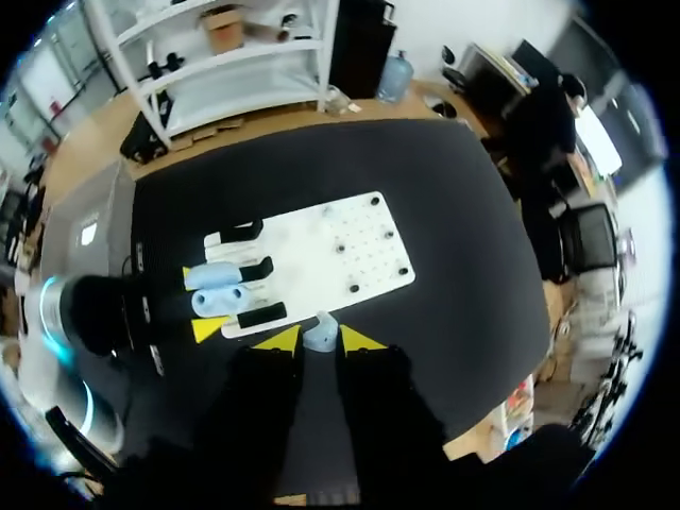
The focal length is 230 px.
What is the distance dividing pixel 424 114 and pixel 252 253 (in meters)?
1.887

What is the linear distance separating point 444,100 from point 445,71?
48.2cm

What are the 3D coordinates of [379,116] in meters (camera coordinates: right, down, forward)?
(0.391, -0.979, 1.434)

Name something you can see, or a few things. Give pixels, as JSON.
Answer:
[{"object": "small pale-blue earbud", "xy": [320, 336]}]

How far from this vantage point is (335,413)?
0.262m

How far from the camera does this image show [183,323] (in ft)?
0.909

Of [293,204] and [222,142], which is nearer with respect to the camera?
[293,204]

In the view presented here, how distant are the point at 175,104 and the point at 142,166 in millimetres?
540

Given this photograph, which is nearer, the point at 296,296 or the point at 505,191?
the point at 296,296

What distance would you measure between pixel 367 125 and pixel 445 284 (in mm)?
348

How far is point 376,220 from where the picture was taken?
34.9 cm

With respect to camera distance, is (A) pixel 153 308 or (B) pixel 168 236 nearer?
(A) pixel 153 308

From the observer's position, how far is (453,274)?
339 mm

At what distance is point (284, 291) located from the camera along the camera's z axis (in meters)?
0.304

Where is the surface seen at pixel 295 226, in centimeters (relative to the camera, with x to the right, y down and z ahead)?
(-4.7, -3.2, 33.4)

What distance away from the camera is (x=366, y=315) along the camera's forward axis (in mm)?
309

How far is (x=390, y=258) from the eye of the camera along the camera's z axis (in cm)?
33.3

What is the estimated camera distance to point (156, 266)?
0.297 meters
